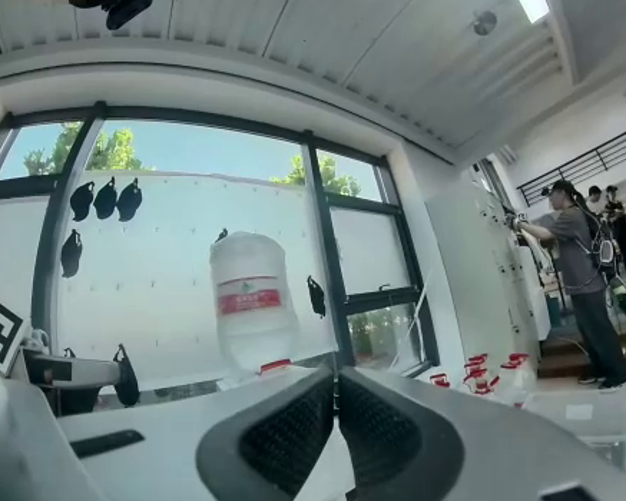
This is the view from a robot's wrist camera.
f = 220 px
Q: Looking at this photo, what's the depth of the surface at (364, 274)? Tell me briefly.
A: Maybe 163 cm.
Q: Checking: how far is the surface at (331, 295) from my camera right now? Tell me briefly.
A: About 143 cm from the camera.
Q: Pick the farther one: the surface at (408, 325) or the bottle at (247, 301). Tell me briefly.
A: I'd go with the surface at (408, 325).
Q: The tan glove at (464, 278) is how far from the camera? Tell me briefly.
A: No tan glove in view, so I can't say.
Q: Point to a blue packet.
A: This image doesn't seem to have a blue packet in it.
